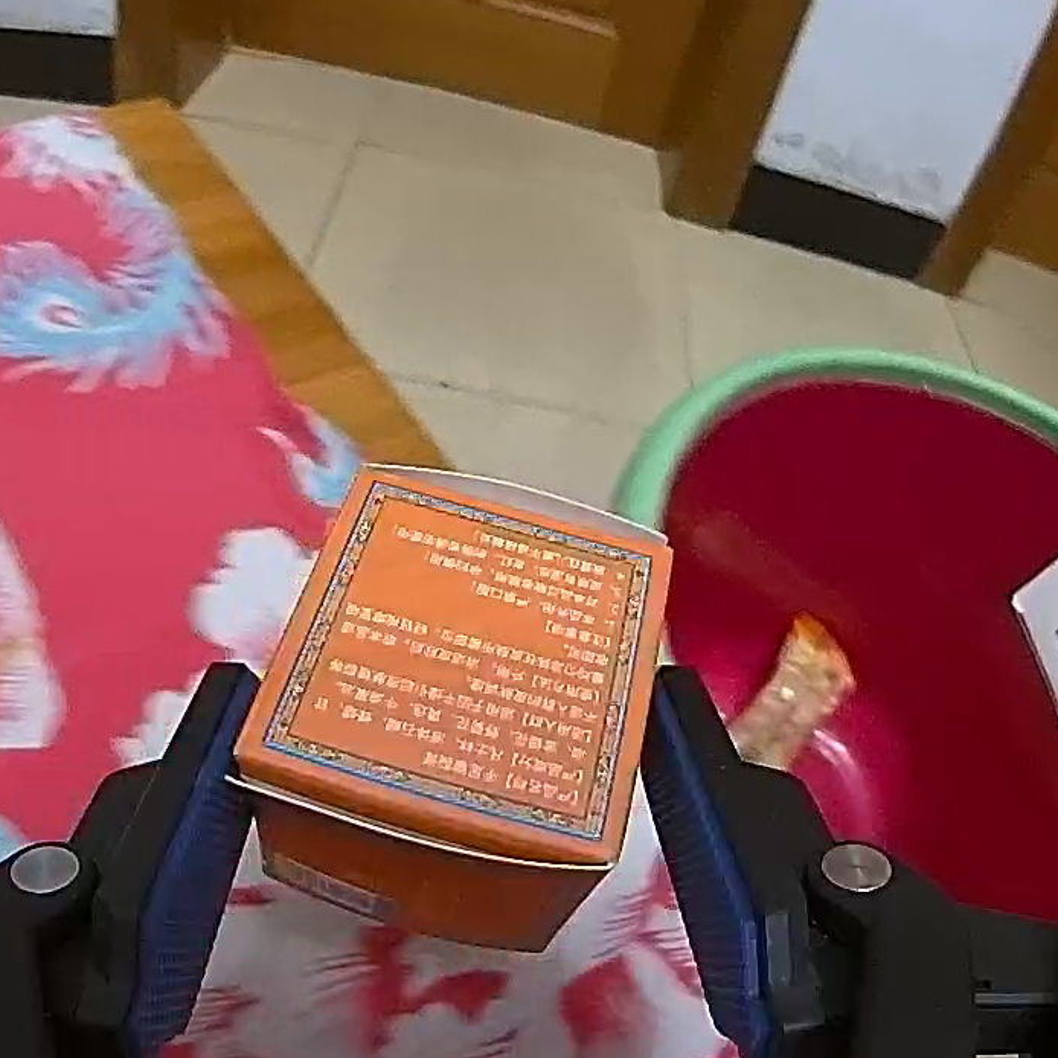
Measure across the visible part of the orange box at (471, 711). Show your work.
True size ≈ 4.3 cm
Edges: (276, 652), (639, 763)
Apparent size = sqrt((639 - 276)^2 + (763 - 652)^2) = 380 px
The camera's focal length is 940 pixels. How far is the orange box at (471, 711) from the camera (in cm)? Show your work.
Distance = focal length * true size / apparent size = 940 * 4.3 / 380 = 10.6 cm
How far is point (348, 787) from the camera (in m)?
0.09
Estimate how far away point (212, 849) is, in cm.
8.8
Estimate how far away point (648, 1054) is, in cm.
15.8
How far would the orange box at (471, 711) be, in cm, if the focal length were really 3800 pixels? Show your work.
Distance = focal length * true size / apparent size = 3800 * 4.3 / 380 = 43.0 cm
